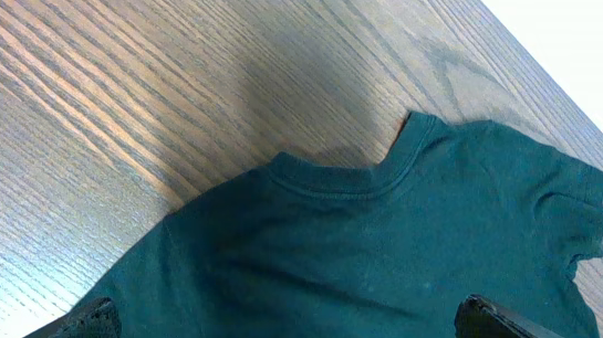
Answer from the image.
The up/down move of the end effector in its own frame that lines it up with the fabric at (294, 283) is 9.7 cm down.
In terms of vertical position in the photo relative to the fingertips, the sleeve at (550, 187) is further up.
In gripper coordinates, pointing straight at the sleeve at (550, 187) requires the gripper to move down.
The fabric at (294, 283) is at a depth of 25.0 cm.
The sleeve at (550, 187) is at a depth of 36.1 cm.
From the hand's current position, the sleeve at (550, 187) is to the right.
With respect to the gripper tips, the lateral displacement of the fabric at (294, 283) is 0.4 cm to the right.
